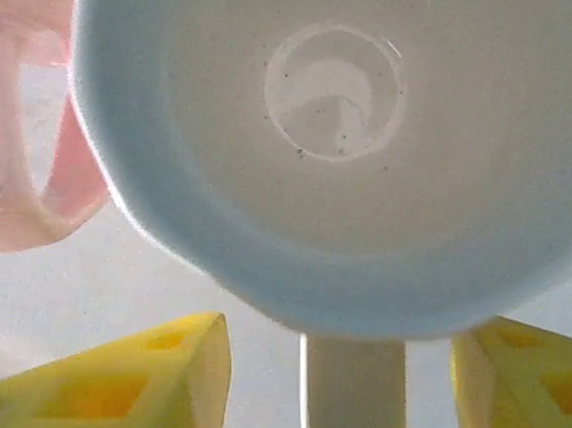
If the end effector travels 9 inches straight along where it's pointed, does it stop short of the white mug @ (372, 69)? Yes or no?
No.
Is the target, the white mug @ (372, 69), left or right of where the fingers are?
right
